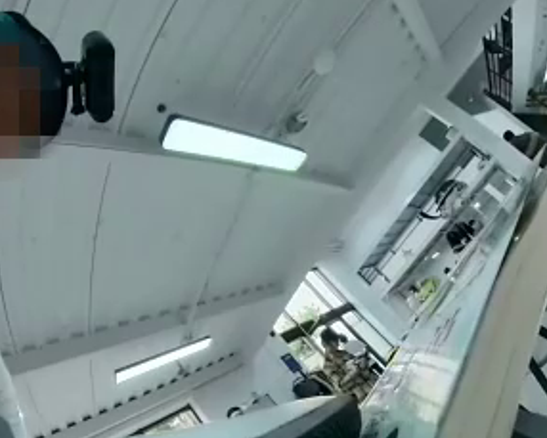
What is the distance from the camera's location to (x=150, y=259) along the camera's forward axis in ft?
8.976

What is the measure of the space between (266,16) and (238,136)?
2.764 ft

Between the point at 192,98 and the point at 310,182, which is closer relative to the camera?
the point at 192,98

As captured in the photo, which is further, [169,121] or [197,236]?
[197,236]

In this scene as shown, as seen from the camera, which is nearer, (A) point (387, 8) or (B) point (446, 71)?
(A) point (387, 8)

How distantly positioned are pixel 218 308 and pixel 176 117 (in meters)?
2.668

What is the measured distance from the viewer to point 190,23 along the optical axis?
169.2cm

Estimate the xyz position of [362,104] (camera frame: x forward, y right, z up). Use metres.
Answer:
(2.972, 0.881, 1.267)

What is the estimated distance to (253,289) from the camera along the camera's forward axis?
425.7 centimetres

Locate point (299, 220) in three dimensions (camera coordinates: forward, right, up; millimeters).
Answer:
(3775, 321, -22)

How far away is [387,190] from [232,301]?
109.13 inches

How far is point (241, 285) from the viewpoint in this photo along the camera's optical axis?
3.990 meters

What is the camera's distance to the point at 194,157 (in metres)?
2.136

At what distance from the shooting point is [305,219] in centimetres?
383.1

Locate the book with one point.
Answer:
(452, 400)

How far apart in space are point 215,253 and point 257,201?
2.352ft

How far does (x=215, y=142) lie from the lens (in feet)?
6.356

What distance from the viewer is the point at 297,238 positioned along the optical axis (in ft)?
13.188
